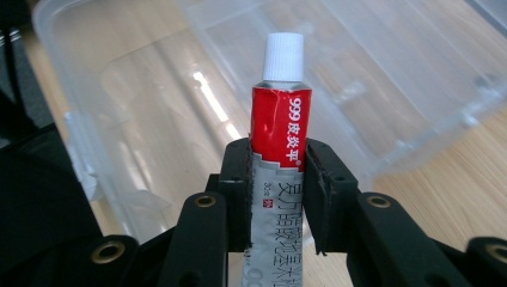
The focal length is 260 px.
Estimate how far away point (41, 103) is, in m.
0.878
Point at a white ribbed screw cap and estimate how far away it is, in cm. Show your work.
Position in the image: (283, 56)
Edge pixels: (283, 32), (283, 80)
Span in pixels = 80 - 32 = 48 px
Real span ~ 1.7 cm
Distance = focal length * real span / span in pixels = 260 * 1.7 / 48 = 9.2 cm
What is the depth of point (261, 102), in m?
0.093
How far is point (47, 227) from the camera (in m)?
0.279
